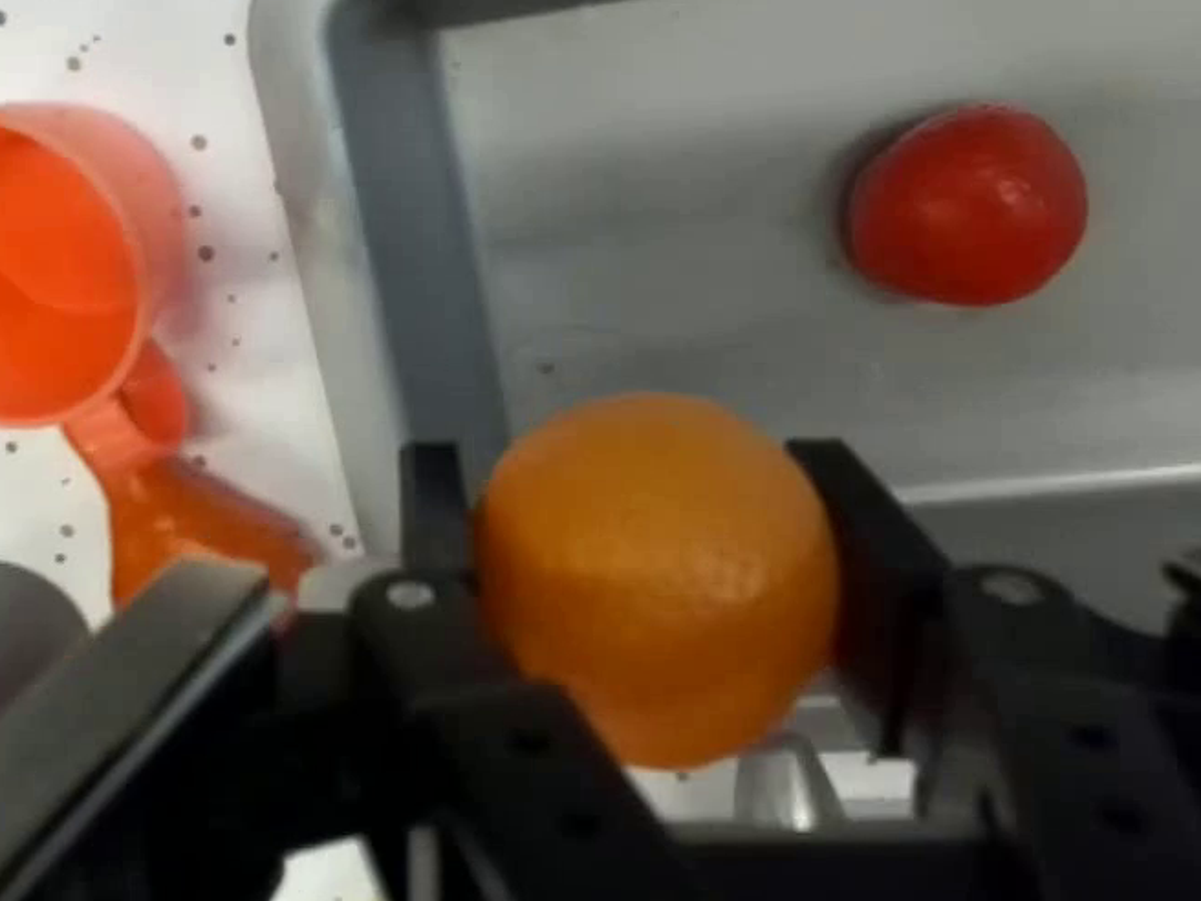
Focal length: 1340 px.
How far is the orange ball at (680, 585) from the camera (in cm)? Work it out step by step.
Physical span: about 4.1 cm
Edge pixels: (525, 436), (797, 697)
Span in pixels = sqrt((797 - 525)^2 + (697 - 436)^2) = 377 px
Depth = focal length * physical span / span in pixels = 1340 * 4.1 / 377 = 14.6 cm
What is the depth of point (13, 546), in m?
0.32
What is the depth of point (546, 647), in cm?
14.3
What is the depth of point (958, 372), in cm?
29.5
